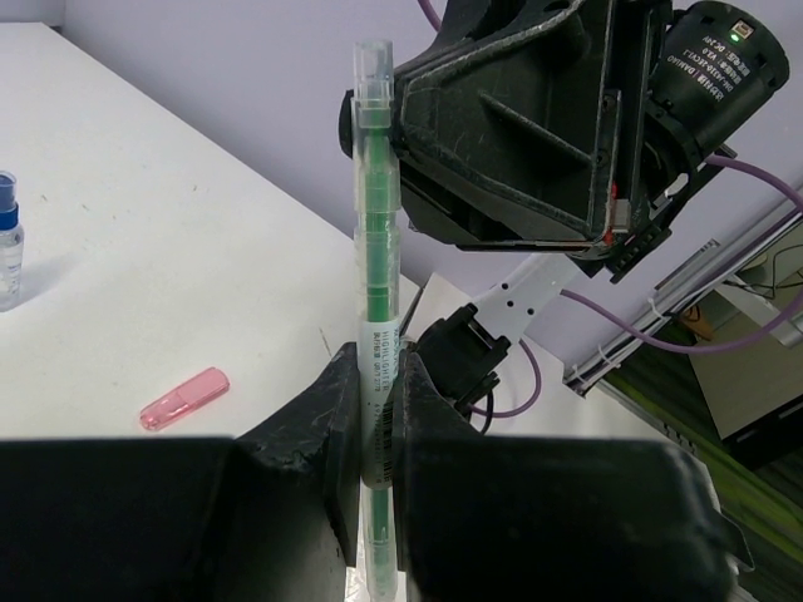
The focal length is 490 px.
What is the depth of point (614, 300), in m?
0.75
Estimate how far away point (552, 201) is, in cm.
15.0
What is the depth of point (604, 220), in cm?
14.8
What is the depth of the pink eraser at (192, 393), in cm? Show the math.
Real size ≈ 8.4 cm
Endpoints: (141, 424), (225, 375)
Size in pixels = sqrt((225 - 141)^2 + (424 - 375)^2) = 97 px
Depth = focal length * real size / size in pixels = 490 * 8.4 / 97 = 42.4 cm
